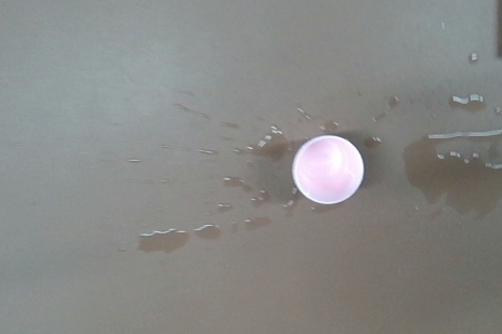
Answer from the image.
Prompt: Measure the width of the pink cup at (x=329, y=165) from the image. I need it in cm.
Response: I'd estimate 7.8 centimeters.

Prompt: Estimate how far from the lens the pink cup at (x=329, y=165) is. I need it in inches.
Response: Close to 19.0 inches.

